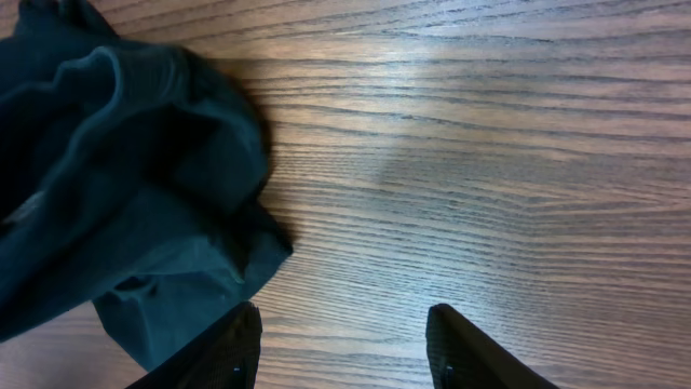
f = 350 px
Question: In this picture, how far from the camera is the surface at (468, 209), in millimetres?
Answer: Looks like 168 mm.

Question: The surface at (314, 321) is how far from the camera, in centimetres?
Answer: Its depth is about 21.9 cm.

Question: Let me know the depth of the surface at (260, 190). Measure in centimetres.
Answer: 20.0 cm or so.

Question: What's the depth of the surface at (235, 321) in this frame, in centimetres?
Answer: Approximately 7.8 cm.

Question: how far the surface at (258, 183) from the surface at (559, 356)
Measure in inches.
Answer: Estimated: 7.2 in.

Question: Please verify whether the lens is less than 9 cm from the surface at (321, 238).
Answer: No.

